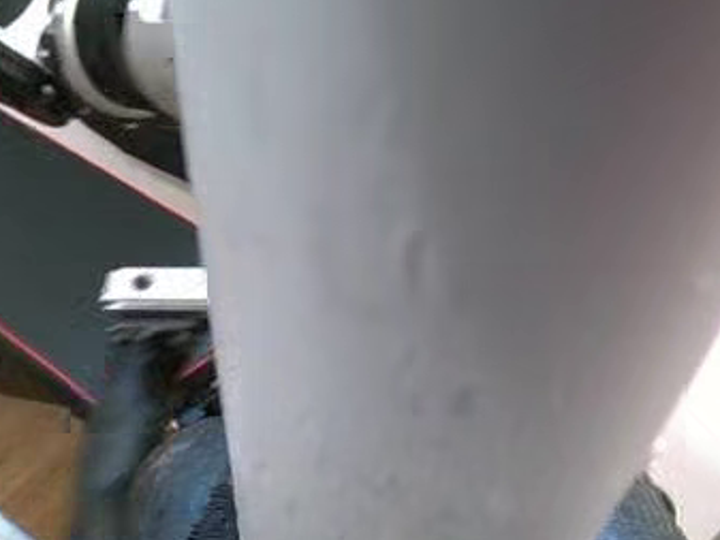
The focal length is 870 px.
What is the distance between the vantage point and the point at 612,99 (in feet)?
0.15

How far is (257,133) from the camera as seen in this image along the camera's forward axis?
50 mm

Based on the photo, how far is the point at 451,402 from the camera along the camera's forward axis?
0.181 ft

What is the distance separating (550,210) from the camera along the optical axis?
4.9 centimetres

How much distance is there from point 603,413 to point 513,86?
24 mm

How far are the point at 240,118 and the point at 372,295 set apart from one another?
13 millimetres

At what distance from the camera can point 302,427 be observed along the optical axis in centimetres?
6.0

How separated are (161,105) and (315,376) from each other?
0.31m

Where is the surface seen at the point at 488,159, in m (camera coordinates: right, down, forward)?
(0.007, -0.006, 0.048)

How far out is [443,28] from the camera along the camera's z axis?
0.05 metres

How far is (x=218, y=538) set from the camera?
2.57 inches

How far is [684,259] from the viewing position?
0.172 feet

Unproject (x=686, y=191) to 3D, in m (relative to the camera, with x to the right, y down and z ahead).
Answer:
(0.018, -0.004, 0.050)

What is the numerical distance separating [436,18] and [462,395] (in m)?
0.02

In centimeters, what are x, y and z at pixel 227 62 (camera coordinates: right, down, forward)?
(-0.8, -1.2, 4.9)

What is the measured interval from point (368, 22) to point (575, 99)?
0.038 ft

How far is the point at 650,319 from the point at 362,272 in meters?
0.02

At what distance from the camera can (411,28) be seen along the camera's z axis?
0.151 ft
